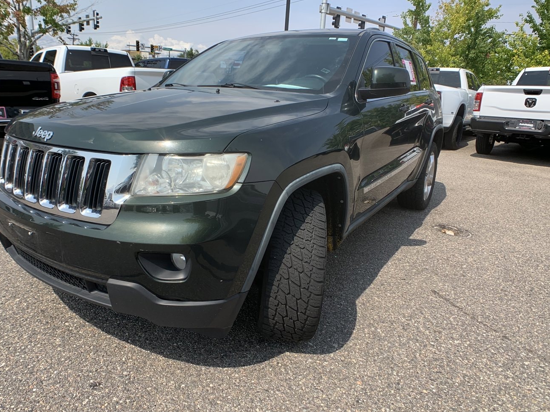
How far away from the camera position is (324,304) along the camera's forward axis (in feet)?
8.86

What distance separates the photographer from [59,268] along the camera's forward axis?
1.86m

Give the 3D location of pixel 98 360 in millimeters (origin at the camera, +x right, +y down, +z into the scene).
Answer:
(-869, 758, 2056)

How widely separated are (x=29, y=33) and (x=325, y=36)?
16457 millimetres

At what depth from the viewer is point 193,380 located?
198cm

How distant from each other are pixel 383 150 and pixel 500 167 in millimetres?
6109

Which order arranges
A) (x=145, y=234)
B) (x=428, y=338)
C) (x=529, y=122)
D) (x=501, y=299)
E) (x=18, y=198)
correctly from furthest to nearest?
(x=529, y=122), (x=501, y=299), (x=428, y=338), (x=18, y=198), (x=145, y=234)

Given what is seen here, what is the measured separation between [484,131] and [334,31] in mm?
6479

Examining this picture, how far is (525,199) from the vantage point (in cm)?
572

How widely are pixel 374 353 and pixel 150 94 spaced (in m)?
2.02

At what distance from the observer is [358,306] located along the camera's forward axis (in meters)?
2.73

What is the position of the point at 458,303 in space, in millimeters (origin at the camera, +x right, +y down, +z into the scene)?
(1210, 644, 2860)

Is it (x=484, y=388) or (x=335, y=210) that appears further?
(x=335, y=210)

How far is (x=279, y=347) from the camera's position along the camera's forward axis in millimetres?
2263

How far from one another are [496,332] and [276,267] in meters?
1.46

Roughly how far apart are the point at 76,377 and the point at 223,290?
855 mm

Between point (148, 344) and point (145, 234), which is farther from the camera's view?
point (148, 344)

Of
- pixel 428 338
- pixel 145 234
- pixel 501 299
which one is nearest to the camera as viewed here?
pixel 145 234

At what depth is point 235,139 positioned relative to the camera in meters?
1.76

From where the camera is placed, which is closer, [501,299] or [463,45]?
[501,299]

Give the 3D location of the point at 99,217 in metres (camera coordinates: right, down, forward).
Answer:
(-0.72, 0.05, 1.72)

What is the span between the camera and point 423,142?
431cm

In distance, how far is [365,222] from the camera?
4447 millimetres
